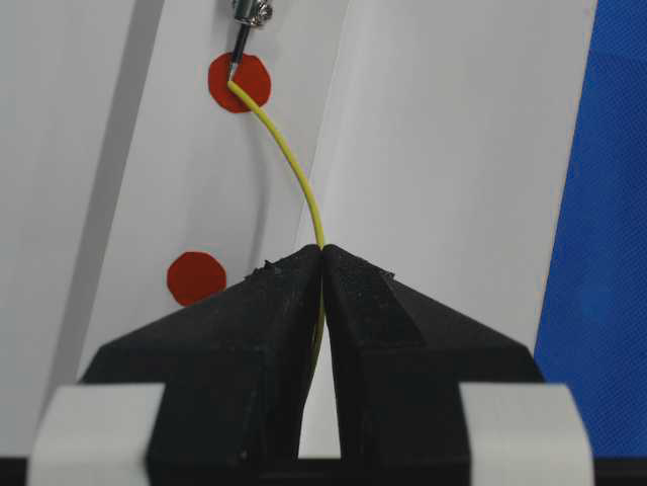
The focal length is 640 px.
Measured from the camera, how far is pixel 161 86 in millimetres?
174

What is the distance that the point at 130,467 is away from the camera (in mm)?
62

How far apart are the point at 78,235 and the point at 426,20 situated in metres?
0.130

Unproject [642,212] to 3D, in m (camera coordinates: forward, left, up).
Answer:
(0.215, -0.111, 0.009)

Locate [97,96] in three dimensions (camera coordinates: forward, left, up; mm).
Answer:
(197, 66, 44)

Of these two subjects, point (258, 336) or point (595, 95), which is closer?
point (258, 336)

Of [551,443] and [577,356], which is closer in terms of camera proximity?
[551,443]

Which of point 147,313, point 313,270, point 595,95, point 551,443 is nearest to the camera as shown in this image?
point 551,443

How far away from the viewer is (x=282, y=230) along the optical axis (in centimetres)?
17.8

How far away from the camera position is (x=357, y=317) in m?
0.096

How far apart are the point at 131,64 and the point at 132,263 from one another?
0.063 m

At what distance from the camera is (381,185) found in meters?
0.209

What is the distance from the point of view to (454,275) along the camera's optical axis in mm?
211

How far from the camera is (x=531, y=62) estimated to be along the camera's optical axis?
0.212 m

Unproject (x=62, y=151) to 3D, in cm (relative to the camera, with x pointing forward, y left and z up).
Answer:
(19.6, 7.6, 2.7)

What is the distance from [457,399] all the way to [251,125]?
4.76 inches

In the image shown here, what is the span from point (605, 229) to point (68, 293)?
176 mm

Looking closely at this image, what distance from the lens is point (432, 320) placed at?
0.092m

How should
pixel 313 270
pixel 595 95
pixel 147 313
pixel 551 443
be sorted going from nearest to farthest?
1. pixel 551 443
2. pixel 313 270
3. pixel 147 313
4. pixel 595 95

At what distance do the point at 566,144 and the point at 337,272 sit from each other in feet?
0.389

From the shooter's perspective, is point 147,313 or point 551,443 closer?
point 551,443

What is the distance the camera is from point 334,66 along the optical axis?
0.577 ft

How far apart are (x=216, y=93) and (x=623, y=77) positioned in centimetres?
13.6
